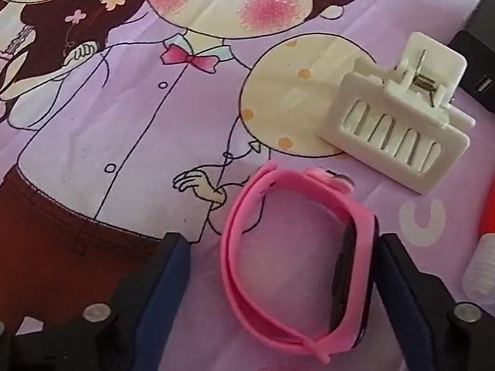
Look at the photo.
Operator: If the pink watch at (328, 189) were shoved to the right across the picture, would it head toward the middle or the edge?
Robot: The edge
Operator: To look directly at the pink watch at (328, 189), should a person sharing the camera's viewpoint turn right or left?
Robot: Right
